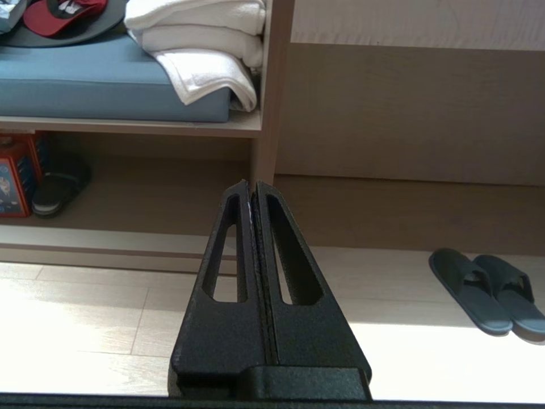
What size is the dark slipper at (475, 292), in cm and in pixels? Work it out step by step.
Physical span ≈ 26.6 cm
Edges: (440, 249), (508, 331)
Span in the image = √((508 − 440)² + (331 − 249)²) = 107 px
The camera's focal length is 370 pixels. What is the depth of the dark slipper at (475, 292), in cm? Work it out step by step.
Distance from the camera = focal length × physical span ÷ span in the image = 370 × 26.6 ÷ 107 = 92.0 cm
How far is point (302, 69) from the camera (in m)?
1.178
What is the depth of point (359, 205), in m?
1.268
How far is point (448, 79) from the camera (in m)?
1.169
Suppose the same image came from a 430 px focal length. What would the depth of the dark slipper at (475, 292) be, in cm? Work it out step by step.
Distance from the camera = focal length × physical span ÷ span in the image = 430 × 26.6 ÷ 107 = 106.9 cm
